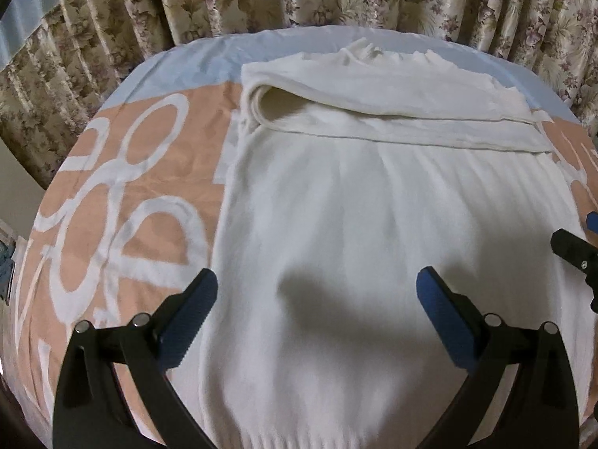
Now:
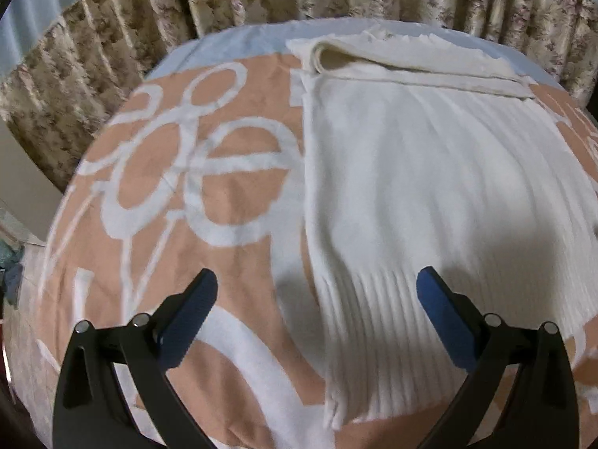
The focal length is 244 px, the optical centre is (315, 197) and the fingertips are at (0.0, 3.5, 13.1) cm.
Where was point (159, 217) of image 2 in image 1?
[88, 312]
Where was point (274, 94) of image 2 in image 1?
[202, 157]
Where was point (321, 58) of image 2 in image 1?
[262, 104]
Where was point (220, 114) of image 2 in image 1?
[144, 183]
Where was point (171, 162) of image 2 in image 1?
[97, 245]
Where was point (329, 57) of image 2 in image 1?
[273, 101]
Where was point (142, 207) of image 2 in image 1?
[76, 294]
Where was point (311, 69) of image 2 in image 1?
[250, 119]
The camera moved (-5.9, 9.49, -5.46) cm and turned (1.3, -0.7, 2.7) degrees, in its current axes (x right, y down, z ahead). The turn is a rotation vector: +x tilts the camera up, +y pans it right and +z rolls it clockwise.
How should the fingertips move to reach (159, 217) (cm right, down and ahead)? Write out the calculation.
Match in image 1: (88, 312)
Lens distortion: too large to triangulate
Estimated depth: about 17.7 cm
Right of the camera: about -13.4 cm
Down from the camera: about 1.7 cm
Offset = (right, down, depth) - fingertips = (-13.4, 1.7, 17.7) - (0.0, 3.5, 13.1) = (-13.4, -1.8, 4.6) cm
If I closed now, would that point be between the fingertips? no
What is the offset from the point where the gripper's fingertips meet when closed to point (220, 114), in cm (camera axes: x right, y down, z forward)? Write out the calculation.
Match in image 1: (144, 183)
Lens distortion: too large to triangulate
Estimated depth: about 25.7 cm
Right of the camera: about -11.0 cm
Down from the camera: about -9.6 cm
Offset = (right, down, depth) - fingertips = (-11.0, -9.6, 25.7) - (0.0, 3.5, 13.1) = (-11.0, -13.1, 12.6) cm
If I closed now, would that point be between the fingertips? no
